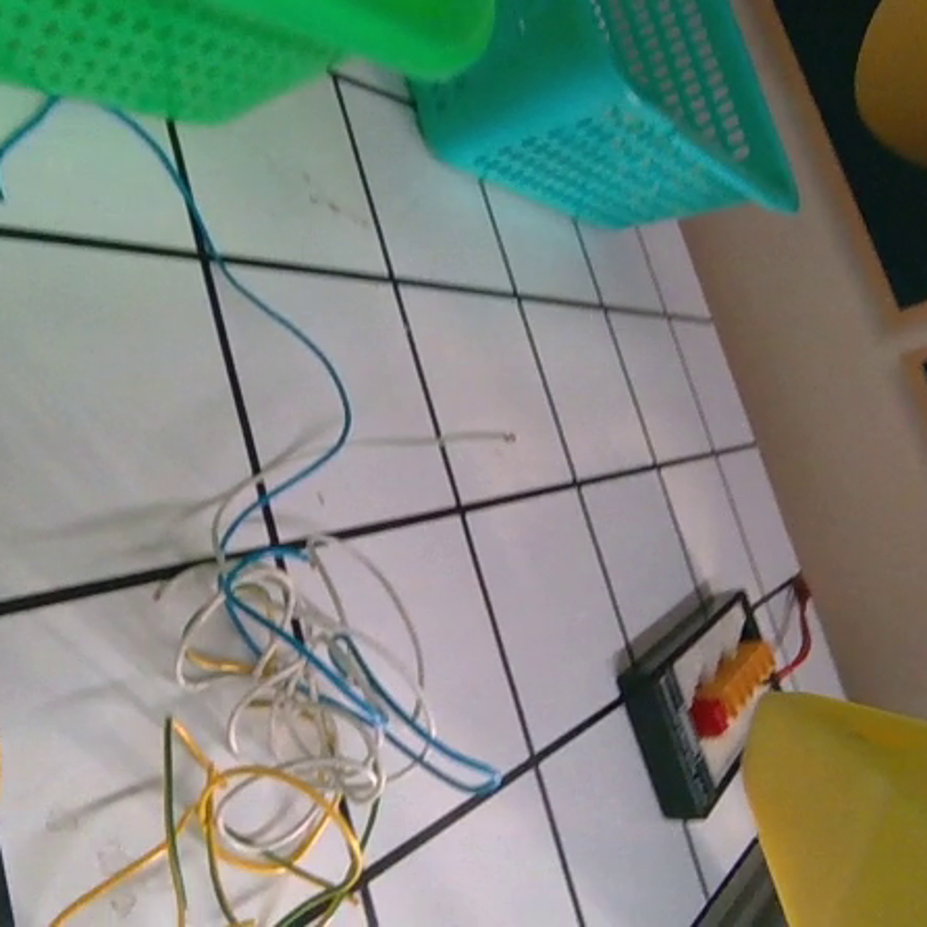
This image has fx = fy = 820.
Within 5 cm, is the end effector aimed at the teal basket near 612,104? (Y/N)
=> N
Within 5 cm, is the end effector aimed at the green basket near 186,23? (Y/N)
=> N
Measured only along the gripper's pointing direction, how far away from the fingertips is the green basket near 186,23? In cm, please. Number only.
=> 16.3
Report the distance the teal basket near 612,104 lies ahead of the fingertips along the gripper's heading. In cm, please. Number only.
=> 28.4
